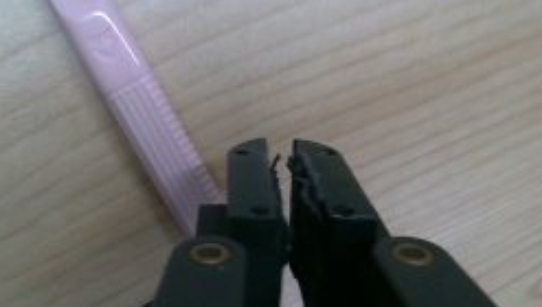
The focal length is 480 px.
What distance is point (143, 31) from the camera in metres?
0.109

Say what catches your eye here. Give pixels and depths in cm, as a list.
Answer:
- toothbrush [106,51]: 10.3 cm

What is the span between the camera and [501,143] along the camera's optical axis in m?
0.145

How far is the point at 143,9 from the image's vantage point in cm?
10.8

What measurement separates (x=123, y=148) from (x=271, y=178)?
0.040 metres

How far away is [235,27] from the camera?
11.6cm

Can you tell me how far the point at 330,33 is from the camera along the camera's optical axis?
0.407 feet

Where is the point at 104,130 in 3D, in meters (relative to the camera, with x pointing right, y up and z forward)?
(-0.039, 0.005, 0.107)

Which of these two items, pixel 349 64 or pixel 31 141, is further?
pixel 349 64

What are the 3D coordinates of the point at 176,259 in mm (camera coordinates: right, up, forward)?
(-14, -16, 71)

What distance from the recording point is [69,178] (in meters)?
0.105

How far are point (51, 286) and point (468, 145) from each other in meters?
0.118

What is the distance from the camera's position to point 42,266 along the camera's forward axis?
0.344 feet

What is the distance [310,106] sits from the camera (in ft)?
0.407

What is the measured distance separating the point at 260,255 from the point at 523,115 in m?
0.106

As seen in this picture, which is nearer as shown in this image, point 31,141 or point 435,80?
point 31,141

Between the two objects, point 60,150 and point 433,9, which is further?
point 433,9

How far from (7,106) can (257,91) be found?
0.058 metres
